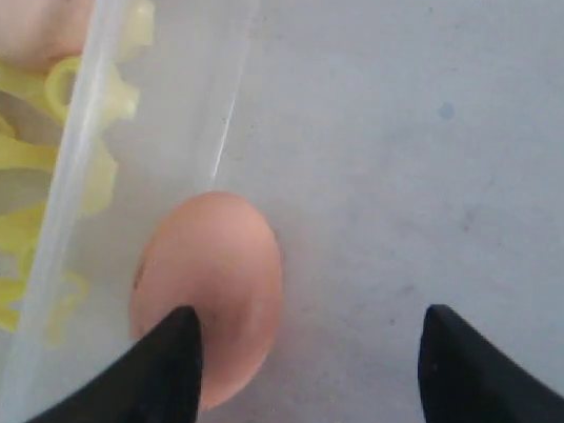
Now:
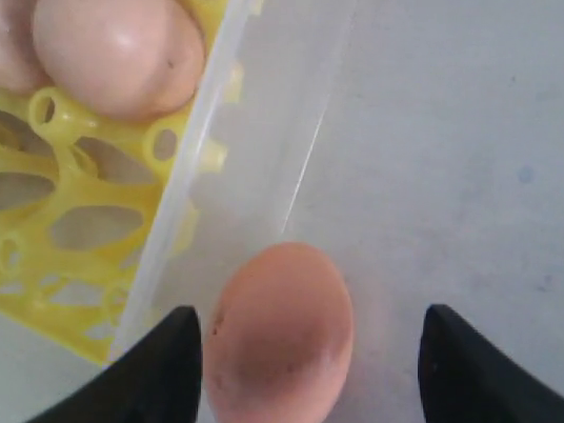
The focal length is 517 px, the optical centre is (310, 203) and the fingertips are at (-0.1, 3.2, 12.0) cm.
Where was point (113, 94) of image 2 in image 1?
[5, 30]
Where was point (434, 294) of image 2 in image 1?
[364, 241]
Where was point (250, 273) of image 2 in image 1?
[172, 225]
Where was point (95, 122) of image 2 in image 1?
out of view
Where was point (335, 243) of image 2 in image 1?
[264, 194]
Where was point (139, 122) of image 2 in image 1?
[42, 68]
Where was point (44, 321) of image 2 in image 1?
out of view
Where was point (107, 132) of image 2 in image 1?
[13, 84]
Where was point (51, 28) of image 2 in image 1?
out of view
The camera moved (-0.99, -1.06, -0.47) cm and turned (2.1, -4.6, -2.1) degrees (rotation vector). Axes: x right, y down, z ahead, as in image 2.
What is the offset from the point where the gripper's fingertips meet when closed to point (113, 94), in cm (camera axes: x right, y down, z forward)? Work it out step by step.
In image 1: (5, 30)
Lens distortion: small
With the camera's turn undone = (5, 30) rotated by (-2.1, 4.6, 2.1) degrees = (67, 48)
Disparity in x = 67 − 113 = -46 px
Pixels from centre = 67 − 310 = -243 px
Depth = (focal length × move right − pixels from centre × move ahead) ÷ disparity = (517 × (-0.99) − (-243) × (-0.47)) ÷ (-46) = (-511.83 − 114.21) ÷ (-46) = -626.04 ÷ (-46) = 13.6 cm
Right of the camera = (x − centre x) × depth ÷ focal length = (113 − 310) × 13.6 ÷ 517 = -5.2 cm
Down from the camera = (y − centre y) × depth ÷ focal length = (94 − 203) × 13.6 ÷ 517 = -2.9 cm
From the fingertips = (right, down, depth) − fingertips = (-5.2, -2.9, 13.6) − (-0.1, 3.2, 12.0) = (-5.1, -6.1, 1.6) cm
Between the fingers? no
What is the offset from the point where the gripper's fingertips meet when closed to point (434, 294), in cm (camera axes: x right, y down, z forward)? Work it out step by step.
In image 1: (364, 241)
Lens distortion: small
With the camera's turn undone = (364, 241) rotated by (-2.1, 4.6, 2.1) degrees = (405, 263)
Disparity in y = 263 − 294 = -31 px
Pixels from centre = 263 − 203 = 60 px
Depth = (focal length × move down − pixels from centre × move ahead) ÷ disparity = (517 × (-1.06) − 60 × (-0.47)) ÷ (-31) = (-548.02 − (-28.2)) ÷ (-31) = -519.82 ÷ (-31) = 16.8 cm
Right of the camera = (x − centre x) × depth ÷ focal length = (434 − 310) × 16.8 ÷ 517 = 4.0 cm
Down from the camera = (y − centre y) × depth ÷ focal length = (294 − 203) × 16.8 ÷ 517 = 3.0 cm
From the fingertips = (right, down, depth) − fingertips = (4.0, 3.0, 16.8) − (-0.1, 3.2, 12.0) = (4.1, -0.2, 4.8) cm
Between the fingers? no
